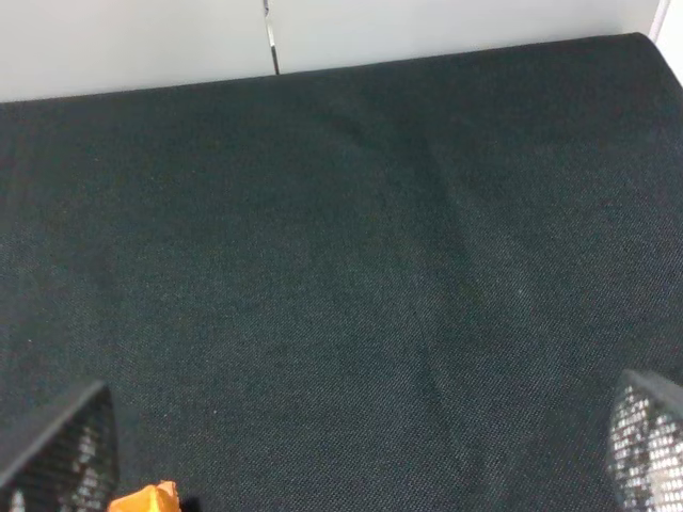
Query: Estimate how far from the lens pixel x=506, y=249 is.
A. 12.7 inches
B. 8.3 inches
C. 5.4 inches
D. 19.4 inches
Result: D.
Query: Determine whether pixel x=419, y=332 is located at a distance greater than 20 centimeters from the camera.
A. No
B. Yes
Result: B.
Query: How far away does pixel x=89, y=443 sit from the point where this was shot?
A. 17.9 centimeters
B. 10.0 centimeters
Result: B.
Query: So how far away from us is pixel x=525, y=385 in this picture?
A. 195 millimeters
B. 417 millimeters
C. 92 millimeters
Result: B.
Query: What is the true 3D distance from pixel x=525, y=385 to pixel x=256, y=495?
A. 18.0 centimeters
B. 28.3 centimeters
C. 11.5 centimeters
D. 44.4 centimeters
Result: A.
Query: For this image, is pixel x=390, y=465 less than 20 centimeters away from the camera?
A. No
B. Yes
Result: A.
